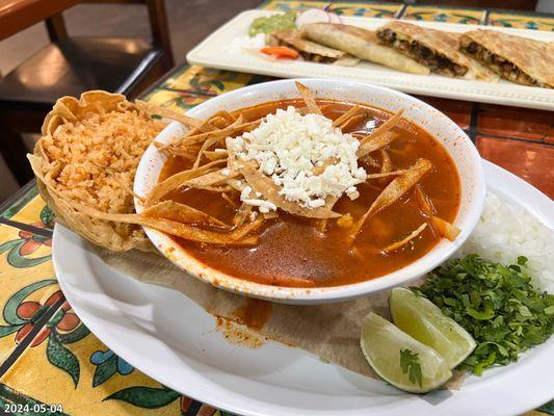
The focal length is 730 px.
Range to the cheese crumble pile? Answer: 35.6 centimeters.
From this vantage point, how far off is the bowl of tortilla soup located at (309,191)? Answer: 34.3 centimeters.
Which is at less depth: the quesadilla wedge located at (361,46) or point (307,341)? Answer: Point (307,341).
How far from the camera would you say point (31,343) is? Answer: 35.1 centimeters.
